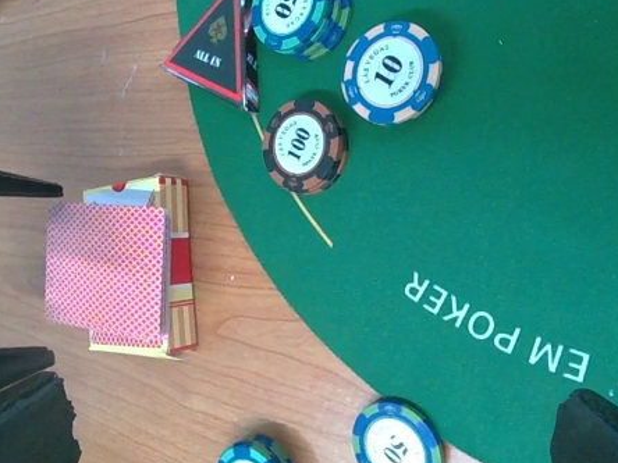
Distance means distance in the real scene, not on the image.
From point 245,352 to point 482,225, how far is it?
0.132 m

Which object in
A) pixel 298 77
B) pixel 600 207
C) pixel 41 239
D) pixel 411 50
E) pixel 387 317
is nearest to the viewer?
pixel 600 207

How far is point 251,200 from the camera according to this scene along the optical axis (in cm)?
26.6

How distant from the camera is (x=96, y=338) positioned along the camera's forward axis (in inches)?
11.88

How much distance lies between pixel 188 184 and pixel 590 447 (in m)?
0.244

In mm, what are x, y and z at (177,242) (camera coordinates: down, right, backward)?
(6, -68, -281)

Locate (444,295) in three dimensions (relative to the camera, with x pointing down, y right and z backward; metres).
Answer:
(0.025, 0.053, -0.213)

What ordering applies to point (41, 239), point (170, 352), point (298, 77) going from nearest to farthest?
1. point (298, 77)
2. point (170, 352)
3. point (41, 239)

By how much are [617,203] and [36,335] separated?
0.355 meters

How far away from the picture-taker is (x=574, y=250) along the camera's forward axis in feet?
0.614

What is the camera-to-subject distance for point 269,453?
0.246m

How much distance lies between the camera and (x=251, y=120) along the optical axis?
266 millimetres

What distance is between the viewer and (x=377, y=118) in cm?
21.3

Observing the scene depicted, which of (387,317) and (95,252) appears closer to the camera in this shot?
(387,317)

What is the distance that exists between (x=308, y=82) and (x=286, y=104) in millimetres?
16

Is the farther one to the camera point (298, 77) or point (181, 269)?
point (181, 269)

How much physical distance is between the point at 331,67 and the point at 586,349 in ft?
0.497

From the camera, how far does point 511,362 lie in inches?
7.85

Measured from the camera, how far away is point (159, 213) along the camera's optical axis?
25.8cm

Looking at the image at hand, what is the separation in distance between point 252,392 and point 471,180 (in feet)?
0.480

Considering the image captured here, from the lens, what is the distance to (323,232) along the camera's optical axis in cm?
24.3

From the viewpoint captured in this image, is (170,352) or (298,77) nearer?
(298,77)

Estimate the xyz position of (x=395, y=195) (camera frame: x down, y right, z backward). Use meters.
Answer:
(-0.015, 0.036, -0.224)
